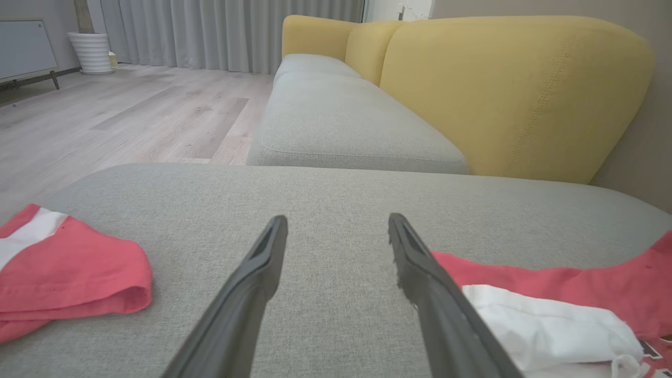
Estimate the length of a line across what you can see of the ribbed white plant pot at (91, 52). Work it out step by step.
True span ≈ 28.3 cm
Opposite edges: (76, 54), (108, 50)
Span in pixels = √((108 - 76)² + (54 - 50)²) = 32 px
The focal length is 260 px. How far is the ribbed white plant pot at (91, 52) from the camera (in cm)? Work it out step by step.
Distance from the camera = focal length · true span / span in pixels = 260 · 28.3 / 32 = 229.9 cm
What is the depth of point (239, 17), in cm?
301.1
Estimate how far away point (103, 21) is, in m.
2.81
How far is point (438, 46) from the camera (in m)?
0.92
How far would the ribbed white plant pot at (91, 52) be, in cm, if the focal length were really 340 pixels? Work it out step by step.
Distance from the camera = focal length · true span / span in pixels = 340 · 28.3 / 32 = 300.7 cm
